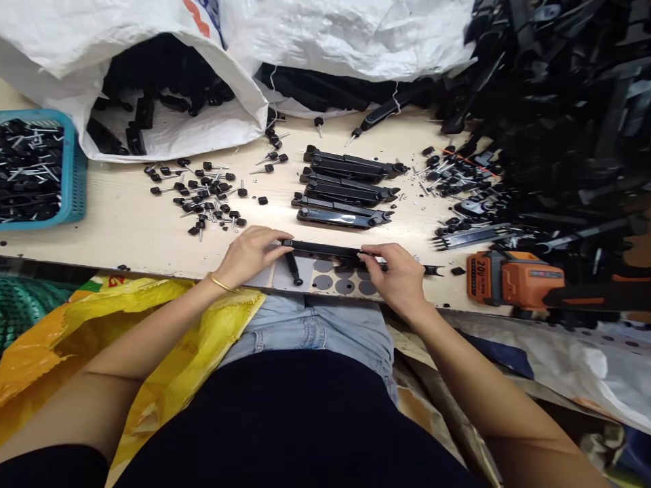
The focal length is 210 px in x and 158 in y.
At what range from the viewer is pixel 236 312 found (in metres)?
0.346

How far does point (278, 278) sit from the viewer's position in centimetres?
35.5

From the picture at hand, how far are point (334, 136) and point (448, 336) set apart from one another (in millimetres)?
448

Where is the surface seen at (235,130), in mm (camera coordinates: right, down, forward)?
(-153, -255, 343)

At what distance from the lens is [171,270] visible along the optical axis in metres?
0.320

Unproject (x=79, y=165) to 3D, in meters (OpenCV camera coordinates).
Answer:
(-0.413, -0.177, 0.288)

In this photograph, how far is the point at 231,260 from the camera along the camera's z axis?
251mm

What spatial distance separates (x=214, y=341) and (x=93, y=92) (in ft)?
1.697

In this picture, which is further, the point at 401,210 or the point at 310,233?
the point at 401,210

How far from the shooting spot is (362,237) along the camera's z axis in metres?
0.396

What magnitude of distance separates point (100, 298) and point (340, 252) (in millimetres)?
399

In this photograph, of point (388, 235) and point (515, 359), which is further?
point (515, 359)

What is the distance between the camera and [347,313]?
0.440m

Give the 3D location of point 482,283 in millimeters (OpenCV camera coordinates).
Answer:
(244, 85, 398)

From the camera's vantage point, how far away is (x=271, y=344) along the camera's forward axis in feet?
0.999

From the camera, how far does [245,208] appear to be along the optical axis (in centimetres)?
36.1

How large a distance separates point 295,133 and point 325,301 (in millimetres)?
438

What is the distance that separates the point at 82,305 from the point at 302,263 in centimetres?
36.2

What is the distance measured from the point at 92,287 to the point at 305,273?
1.364 ft

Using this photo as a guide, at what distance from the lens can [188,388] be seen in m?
0.276

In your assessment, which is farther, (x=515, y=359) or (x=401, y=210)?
(x=515, y=359)
